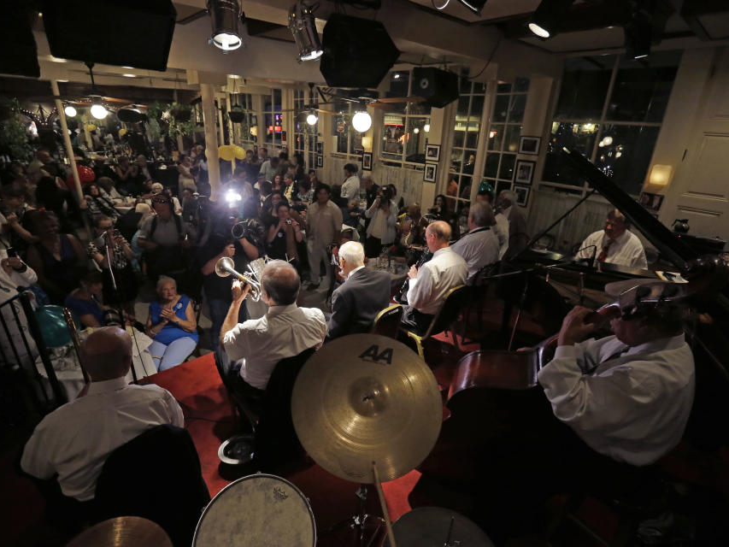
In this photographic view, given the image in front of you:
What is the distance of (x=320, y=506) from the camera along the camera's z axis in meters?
2.33

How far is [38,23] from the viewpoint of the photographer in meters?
4.13

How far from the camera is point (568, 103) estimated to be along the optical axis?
23.1 feet

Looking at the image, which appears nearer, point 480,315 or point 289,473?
point 289,473

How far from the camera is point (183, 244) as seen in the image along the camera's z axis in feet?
14.7

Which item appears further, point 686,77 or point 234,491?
point 686,77

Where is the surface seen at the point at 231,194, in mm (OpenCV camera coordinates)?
(-2044, -1211, 5587)

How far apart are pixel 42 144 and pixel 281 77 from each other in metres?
11.1

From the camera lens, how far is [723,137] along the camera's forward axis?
5.34m

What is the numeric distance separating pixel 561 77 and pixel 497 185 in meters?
2.26

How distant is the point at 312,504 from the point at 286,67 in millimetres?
6934

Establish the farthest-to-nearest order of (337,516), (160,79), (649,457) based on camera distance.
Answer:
(160,79) → (337,516) → (649,457)

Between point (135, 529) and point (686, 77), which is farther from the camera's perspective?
point (686, 77)

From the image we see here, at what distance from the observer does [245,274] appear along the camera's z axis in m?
3.18

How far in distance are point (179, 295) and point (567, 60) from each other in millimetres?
7704

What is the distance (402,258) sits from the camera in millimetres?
4889

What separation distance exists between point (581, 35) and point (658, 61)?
1591mm

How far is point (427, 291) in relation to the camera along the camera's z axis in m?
3.33

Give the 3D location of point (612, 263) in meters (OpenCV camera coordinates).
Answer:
(2.59, -0.10, 3.86)

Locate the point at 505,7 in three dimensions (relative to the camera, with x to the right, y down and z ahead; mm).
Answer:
(1548, -2927, 4044)

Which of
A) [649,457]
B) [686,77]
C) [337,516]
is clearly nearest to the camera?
[649,457]

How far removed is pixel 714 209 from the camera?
5523 mm

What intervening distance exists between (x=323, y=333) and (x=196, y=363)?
181cm
